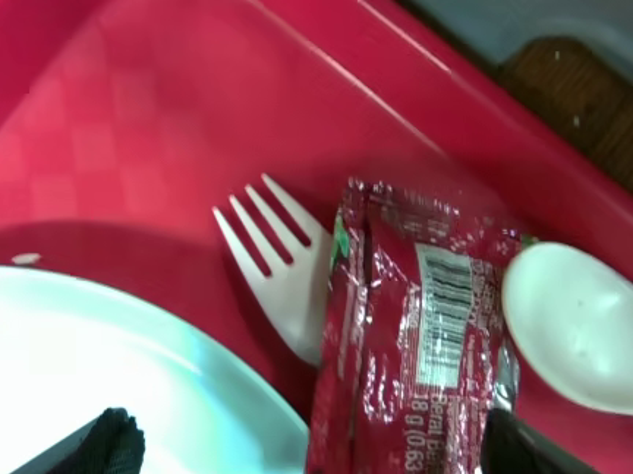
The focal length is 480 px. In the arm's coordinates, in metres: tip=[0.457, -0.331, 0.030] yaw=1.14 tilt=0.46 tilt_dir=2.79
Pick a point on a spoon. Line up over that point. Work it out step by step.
Spoon: pixel (592, 334)
Spot straight below the gripper: (307, 427)
Offset right in the picture ~ 0.069 m
Offset up in the picture ~ 0.017 m
Picture right, in the arm's axes = (cos(yaw), sin(yaw)) = (cos(1.14), sin(1.14)) = (0.418, 0.909)
Picture up, in the arm's axes = (-sin(yaw), cos(yaw)) = (-0.909, 0.418)
Move = offset right * picture right + offset up * picture up = 0.069 * (0.418, 0.909) + 0.017 * (-0.909, 0.418) = (0.013, 0.070) m
Target = tip + move = (0.457, -0.331) + (0.013, 0.070) = (0.470, -0.261) m
Length of the move = sqrt(0.013**2 + 0.070**2) = 0.071 m
Already lined up (within 0.02 m)? 0.071 >= 0.02, so no
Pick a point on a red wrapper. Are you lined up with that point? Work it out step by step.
Red wrapper: pixel (416, 337)
Spot straight below the gripper: (307, 427)
Offset right in the picture ~ 0.023 m
Offset up in the picture ~ 0.018 m
Picture right, in the arm's axes = (cos(yaw), sin(yaw)) = (cos(1.14), sin(1.14)) = (0.418, 0.909)
Picture up, in the arm's axes = (-sin(yaw), cos(yaw)) = (-0.909, 0.418)
Move = offset right * picture right + offset up * picture up = 0.023 * (0.418, 0.909) + 0.018 * (-0.909, 0.418) = (-0.007, 0.028) m
Target = tip + move = (0.457, -0.331) + (-0.007, 0.028) = (0.450, -0.303) m
Length of the move = sqrt((-0.007)**2 + 0.028**2) = 0.029 m
Lined up (within 0.02 m)? 0.029 >= 0.02, so no
